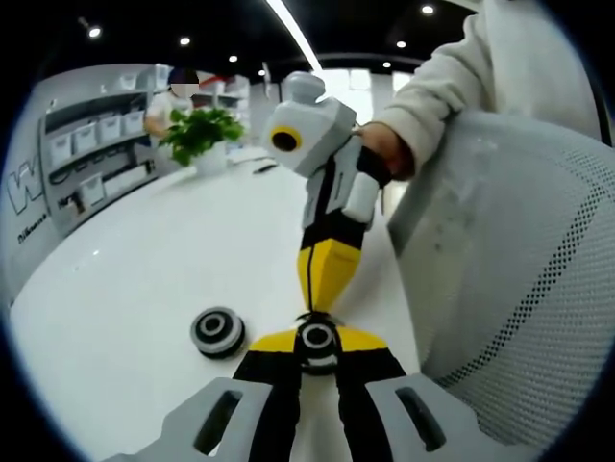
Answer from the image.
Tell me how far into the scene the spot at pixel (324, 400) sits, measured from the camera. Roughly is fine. 10 cm
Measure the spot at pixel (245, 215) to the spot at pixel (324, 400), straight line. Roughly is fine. 31 cm
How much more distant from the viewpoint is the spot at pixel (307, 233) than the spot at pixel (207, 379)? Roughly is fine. 7 cm
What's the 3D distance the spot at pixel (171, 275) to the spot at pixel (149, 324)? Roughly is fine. 8 cm
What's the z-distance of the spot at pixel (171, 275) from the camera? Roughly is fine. 21 cm
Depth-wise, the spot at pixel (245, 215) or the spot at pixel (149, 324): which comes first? the spot at pixel (149, 324)
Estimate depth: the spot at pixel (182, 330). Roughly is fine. 14 cm
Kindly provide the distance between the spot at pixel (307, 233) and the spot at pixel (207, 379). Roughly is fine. 15 cm
